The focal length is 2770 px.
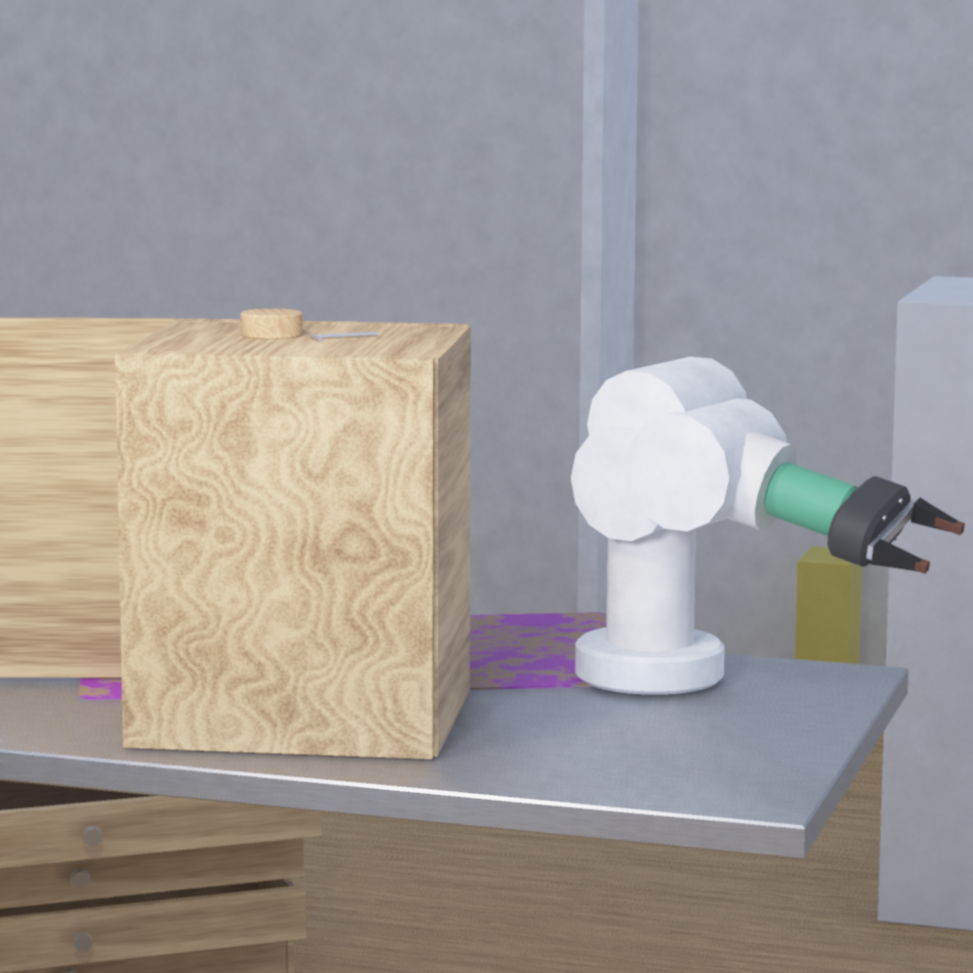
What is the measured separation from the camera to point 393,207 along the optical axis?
19.959 ft

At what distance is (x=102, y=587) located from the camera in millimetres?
2607

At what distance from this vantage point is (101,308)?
646.2 cm

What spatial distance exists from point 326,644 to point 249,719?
0.096 meters

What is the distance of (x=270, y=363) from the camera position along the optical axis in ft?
7.613

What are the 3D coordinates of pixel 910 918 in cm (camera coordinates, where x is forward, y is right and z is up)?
(436.2, 66.7, -68.1)

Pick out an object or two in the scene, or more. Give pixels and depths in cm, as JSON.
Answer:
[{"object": "hex key", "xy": [342, 336], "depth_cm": 243.8}]

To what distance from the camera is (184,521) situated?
2354mm

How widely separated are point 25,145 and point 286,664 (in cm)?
431.8

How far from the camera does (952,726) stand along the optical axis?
4288 millimetres

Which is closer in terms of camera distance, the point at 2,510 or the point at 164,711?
the point at 164,711

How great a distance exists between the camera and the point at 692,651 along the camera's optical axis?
260.0cm

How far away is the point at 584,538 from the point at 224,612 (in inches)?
123.50

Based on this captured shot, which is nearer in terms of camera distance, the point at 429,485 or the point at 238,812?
the point at 429,485

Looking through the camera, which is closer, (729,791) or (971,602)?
(729,791)

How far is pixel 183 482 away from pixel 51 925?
168.0 centimetres

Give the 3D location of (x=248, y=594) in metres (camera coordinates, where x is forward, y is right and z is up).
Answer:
(2.359, -0.203, -0.092)

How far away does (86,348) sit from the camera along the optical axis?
101.01 inches
